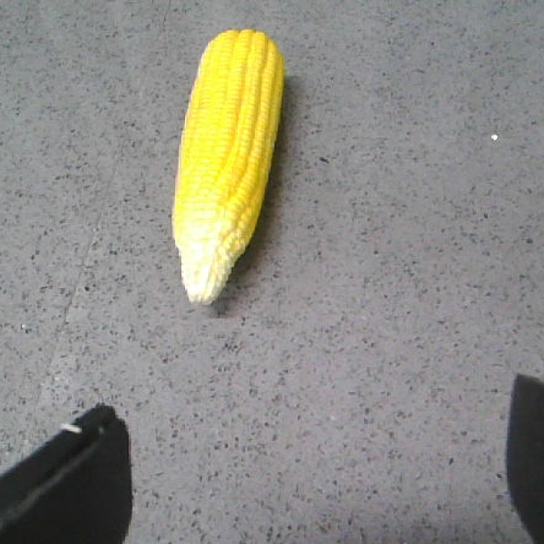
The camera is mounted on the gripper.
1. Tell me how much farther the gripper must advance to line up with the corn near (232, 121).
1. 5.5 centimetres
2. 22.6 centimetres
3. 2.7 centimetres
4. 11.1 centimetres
2.
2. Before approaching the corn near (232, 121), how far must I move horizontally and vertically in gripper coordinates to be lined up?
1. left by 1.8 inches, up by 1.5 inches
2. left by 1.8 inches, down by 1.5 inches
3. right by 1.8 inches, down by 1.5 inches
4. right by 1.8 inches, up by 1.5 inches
1.
